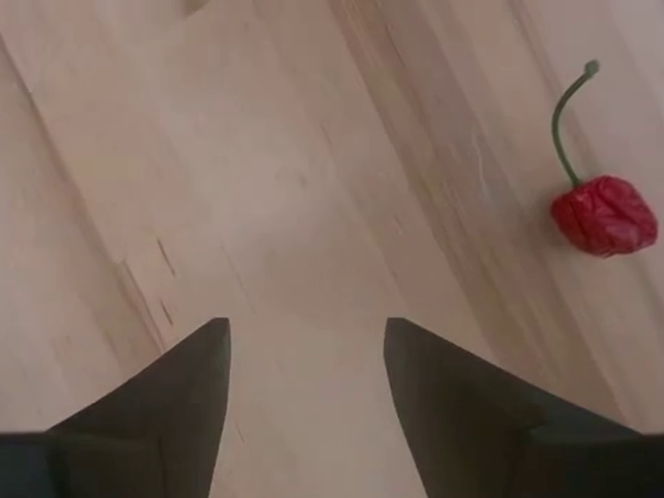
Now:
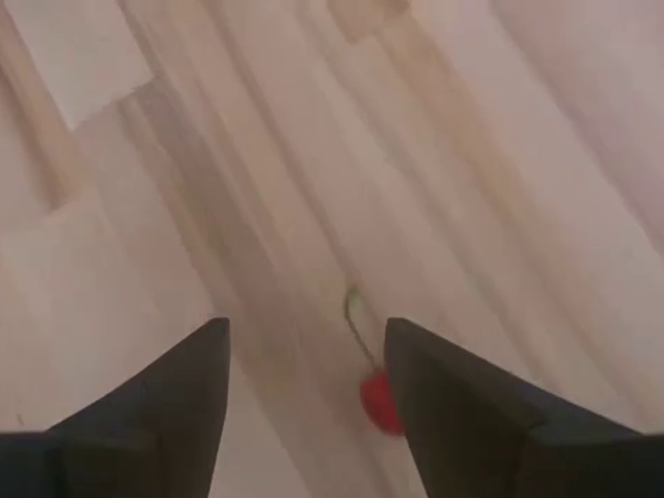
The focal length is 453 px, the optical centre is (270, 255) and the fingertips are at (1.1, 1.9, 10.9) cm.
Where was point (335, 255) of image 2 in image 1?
[538, 67]
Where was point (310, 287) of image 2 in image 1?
[505, 106]
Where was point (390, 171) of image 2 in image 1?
out of view
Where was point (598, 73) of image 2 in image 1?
out of view
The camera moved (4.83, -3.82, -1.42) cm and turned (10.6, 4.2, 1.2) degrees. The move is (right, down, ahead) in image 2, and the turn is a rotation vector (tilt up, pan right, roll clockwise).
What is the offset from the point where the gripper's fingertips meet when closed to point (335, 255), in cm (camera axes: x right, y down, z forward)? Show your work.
In image 1: (538, 67)
Lens distortion: small
Corrected for the turn = (538, 67) rotated by (-10.6, -4.2, -1.2) degrees = (479, 160)
Shift in x = 479 - 335 = 144 px
Pixels from centre = 479 - 270 = 209 px
Depth = (focal length · move right - pixels from centre · move ahead) / shift = (453 · 4.83 - 209 · (-1.42)) / 144 = (2187.99 - (-296.78)) / 144 = 2484.77 / 144 = 17.3 cm
Right of the camera = (x - centre x) · depth / focal length = (335 - 270) · 17.3 / 453 = 2.5 cm
Down from the camera = (y - centre y) · depth / focal length = (255 - 255) · 17.3 / 453 = 0.0 cm
From the fingertips = (right, down, depth) - fingertips = (2.5, 0.0, 17.3) - (1.1, 1.9, 10.9) = (1.4, -1.9, 6.4) cm
Between the fingers? no
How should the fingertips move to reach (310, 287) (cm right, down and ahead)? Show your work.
In image 1: (505, 106)
Lens distortion: small
Corrected for the turn = (505, 106) rotated by (-10.6, -4.2, -1.2) degrees = (454, 194)
Shift in x = 454 - 310 = 144 px
Pixels from centre = 454 - 270 = 184 px
Depth = (focal length · move right - pixels from centre · move ahead) / shift = (453 · 4.83 - 184 · (-1.42)) / 144 = (2187.99 - (-261.28)) / 144 = 2449.27 / 144 = 17.0 cm
Right of the camera = (x - centre x) · depth / focal length = (310 - 270) · 17.0 / 453 = 1.5 cm
Down from the camera = (y - centre y) · depth / focal length = (287 - 255) · 17.0 / 453 = 1.2 cm
From the fingertips = (right, down, depth) - fingertips = (1.5, 1.2, 17.0) - (1.1, 1.9, 10.9) = (0.4, -0.7, 6.1) cm
Between the fingers? no
